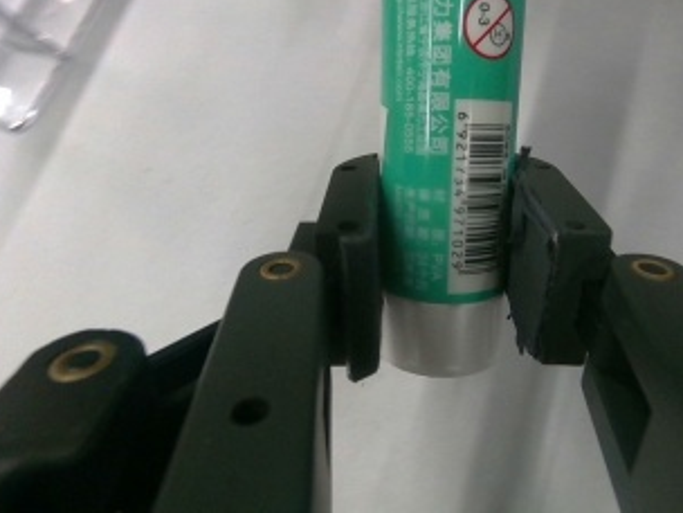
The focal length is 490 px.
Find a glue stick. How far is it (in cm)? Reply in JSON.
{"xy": [454, 12], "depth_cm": 7.4}
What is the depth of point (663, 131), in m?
0.14
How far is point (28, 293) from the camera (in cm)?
19.2
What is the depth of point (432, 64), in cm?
7.6
